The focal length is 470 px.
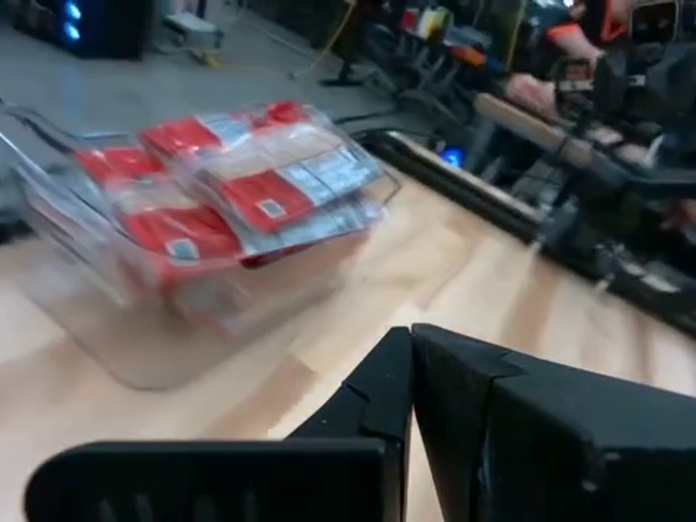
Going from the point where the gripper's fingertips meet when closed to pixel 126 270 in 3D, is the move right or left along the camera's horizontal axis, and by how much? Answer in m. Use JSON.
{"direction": "left", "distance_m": 0.133}

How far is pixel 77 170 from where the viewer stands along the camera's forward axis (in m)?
0.26

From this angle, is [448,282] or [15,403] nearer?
[15,403]

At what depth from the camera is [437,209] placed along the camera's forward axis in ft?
2.26

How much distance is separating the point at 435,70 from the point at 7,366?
330.3 centimetres

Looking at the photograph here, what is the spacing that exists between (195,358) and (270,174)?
0.414 ft

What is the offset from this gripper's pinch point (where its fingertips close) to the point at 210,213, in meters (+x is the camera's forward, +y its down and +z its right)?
(0.153, -0.046, -0.090)

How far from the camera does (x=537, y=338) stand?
48.1 cm

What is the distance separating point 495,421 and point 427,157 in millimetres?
804

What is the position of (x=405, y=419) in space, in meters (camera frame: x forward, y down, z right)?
(0.066, 0.022, 0.008)

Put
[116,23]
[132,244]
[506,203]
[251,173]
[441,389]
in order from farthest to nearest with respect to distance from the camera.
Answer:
[116,23] > [506,203] > [251,173] > [132,244] > [441,389]

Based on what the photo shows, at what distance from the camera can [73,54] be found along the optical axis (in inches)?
104.54

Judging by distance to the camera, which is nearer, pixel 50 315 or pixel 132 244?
pixel 132 244

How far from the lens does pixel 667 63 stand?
0.45 meters

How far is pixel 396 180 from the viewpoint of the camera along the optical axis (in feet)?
2.40

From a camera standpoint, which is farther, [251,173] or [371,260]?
[371,260]

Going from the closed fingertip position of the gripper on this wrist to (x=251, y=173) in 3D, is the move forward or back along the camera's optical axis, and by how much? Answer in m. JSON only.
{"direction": "forward", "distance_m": 0.178}

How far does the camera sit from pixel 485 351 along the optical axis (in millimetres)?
80

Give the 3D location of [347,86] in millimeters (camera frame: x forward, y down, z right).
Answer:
(3554, -1318, -2)

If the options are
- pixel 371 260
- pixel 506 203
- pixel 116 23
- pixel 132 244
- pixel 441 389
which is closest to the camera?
pixel 441 389

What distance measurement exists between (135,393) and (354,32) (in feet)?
11.86

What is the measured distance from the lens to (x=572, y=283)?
2.082 feet

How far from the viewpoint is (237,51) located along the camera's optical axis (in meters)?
3.46

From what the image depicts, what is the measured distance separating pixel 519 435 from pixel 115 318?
0.30 metres

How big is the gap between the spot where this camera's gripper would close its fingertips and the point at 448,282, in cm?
41.9

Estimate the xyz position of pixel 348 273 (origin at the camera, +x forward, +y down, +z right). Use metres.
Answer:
(0.458, 0.012, 0.001)

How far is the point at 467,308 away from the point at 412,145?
45.6cm
